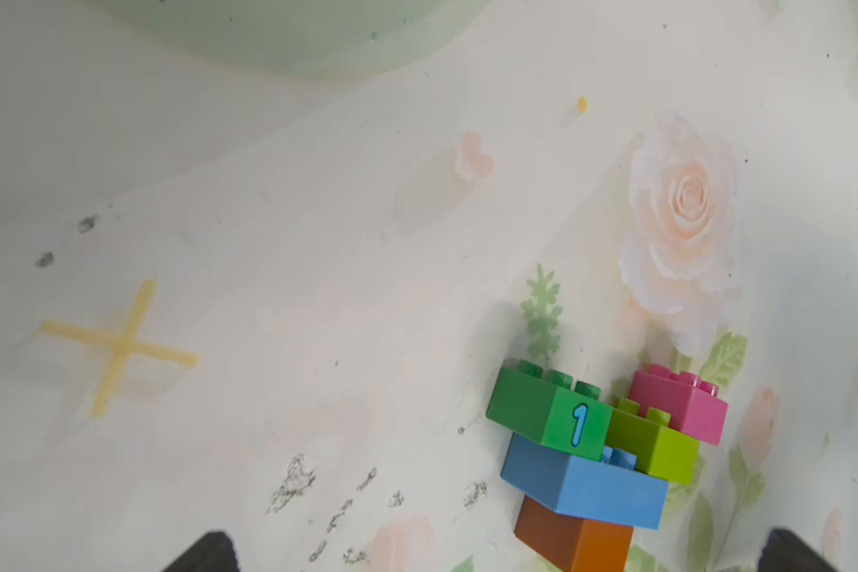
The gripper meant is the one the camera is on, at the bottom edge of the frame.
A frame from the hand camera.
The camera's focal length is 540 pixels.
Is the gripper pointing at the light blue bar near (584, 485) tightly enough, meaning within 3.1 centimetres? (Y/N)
N.
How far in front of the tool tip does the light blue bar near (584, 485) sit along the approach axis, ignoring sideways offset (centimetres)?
7.7
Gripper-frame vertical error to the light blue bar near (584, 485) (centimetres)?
6.9 down
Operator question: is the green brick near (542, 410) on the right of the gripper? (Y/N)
Y.
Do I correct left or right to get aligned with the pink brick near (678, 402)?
right
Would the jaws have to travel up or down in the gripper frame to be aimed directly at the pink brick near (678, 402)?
down
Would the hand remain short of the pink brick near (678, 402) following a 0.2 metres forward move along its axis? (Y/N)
N.
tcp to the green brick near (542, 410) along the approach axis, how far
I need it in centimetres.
8.3
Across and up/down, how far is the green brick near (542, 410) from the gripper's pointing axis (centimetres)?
1.3 right, 4.0 down
